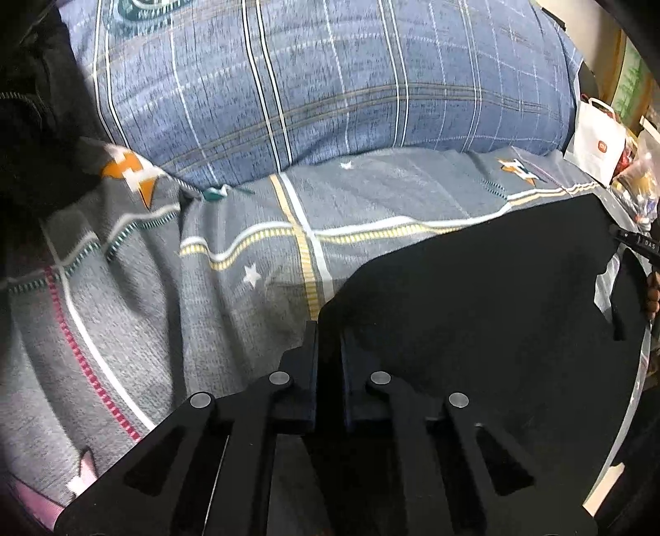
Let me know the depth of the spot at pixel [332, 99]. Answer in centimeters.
About 22.6 cm.
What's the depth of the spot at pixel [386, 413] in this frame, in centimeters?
Depth: 6.5 cm.
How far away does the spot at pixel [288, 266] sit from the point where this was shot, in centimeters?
About 16.7 cm.
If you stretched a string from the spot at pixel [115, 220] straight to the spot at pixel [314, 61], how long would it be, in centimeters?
Estimated: 23.2 cm.
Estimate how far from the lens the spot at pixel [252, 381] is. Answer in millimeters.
119 mm from the camera.
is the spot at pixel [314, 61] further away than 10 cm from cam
Yes.
